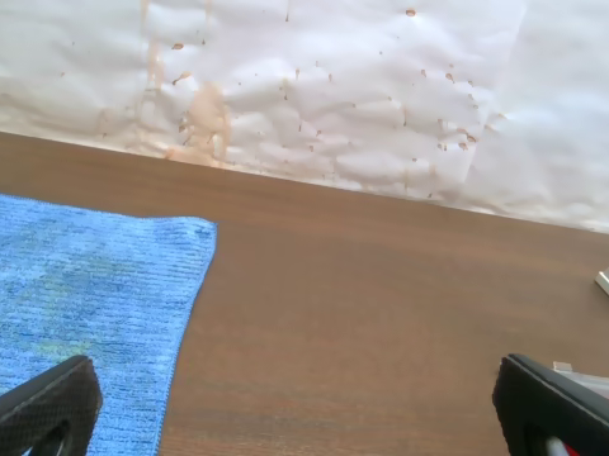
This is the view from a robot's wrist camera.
Estimate how far from the lens the point at 543,332 is. [inches]
Answer:
16.2
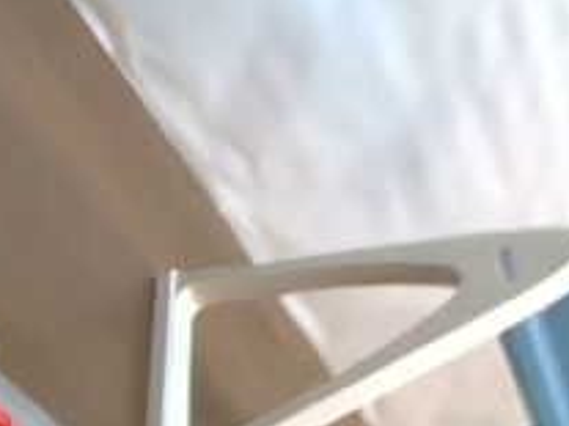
Estimate how far from the lens the point at 328,342 is. [inches]
Answer:
36.7
